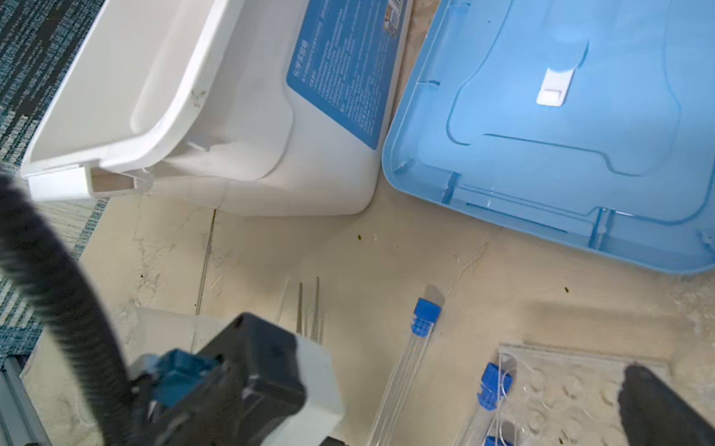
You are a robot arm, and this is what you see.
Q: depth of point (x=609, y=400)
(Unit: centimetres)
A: 20.0 centimetres.
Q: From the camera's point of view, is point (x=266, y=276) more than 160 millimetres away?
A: Yes.
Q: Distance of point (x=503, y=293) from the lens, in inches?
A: 9.9 inches.
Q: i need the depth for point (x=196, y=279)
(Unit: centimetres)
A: 48.4 centimetres.
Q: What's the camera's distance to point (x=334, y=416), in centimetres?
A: 16.2 centimetres.
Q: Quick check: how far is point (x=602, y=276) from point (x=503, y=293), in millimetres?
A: 60 millimetres.
